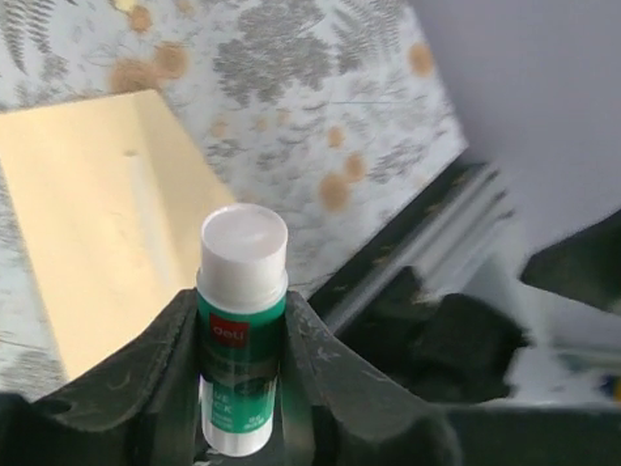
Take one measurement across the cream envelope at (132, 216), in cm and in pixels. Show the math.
Real size ≈ 16.7 cm
Opposite edges: (26, 249), (226, 187)
Size in the image = √((226 − 26)² + (249 − 187)²) = 209 px
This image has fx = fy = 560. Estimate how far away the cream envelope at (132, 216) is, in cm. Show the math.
Depth = focal length × real size / size in the image = 560 × 16.7 / 209 = 44.7 cm
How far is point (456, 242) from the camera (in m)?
0.666
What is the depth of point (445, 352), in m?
0.442
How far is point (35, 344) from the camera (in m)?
0.380
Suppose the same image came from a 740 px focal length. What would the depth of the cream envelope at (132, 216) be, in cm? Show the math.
Depth = focal length × real size / size in the image = 740 × 16.7 / 209 = 59.1 cm
